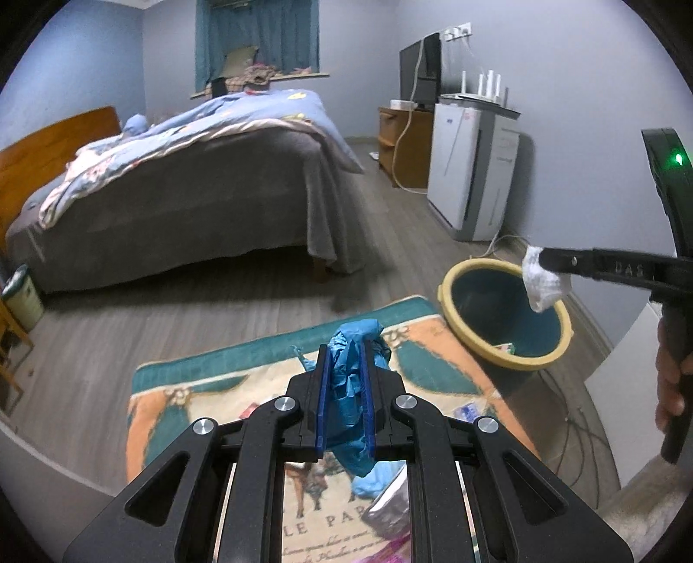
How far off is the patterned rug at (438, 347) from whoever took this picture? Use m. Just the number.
0.365

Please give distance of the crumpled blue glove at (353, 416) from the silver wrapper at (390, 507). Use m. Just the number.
0.180

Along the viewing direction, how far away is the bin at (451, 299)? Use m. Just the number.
0.401

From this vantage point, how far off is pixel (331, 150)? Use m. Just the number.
0.651

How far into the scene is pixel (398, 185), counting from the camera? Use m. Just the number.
1.530

